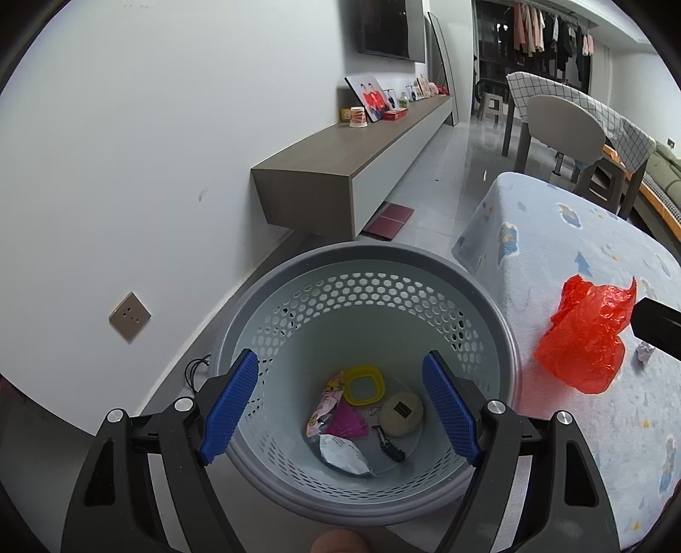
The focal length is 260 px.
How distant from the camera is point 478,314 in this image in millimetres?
224

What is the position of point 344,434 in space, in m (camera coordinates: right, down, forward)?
(0.005, 0.219, 0.341)

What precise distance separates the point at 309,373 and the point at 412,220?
899mm

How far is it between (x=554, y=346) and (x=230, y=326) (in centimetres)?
27.2

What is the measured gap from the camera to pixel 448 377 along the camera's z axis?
9.0 centimetres

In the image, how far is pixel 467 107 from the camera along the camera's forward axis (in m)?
2.48

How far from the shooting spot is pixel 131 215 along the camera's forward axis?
40.5 cm

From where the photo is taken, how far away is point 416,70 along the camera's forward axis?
1694mm

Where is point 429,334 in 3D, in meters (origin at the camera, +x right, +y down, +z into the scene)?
(0.109, 0.062, 0.310)

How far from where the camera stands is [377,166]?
706 mm

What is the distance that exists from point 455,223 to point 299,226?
70.7 centimetres

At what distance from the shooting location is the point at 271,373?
28.6 cm

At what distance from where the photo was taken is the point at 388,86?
1309mm

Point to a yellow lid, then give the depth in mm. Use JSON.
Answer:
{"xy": [364, 385], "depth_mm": 424}

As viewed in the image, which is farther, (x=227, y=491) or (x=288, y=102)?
(x=288, y=102)

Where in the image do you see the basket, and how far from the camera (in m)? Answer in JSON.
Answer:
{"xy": [370, 272], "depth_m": 0.296}

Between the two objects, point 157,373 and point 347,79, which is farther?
point 347,79

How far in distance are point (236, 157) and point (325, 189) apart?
270 mm

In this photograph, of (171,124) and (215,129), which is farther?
(215,129)
